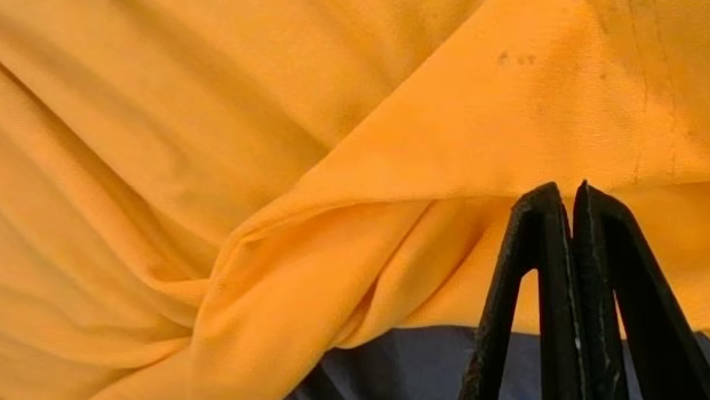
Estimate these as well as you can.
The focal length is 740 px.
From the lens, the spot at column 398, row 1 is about 190 mm away.
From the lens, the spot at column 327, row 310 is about 208 mm away.
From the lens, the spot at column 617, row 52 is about 137 mm away.
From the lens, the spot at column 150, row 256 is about 263 mm away.
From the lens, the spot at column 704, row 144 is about 133 mm away.
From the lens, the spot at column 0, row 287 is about 343 mm away.
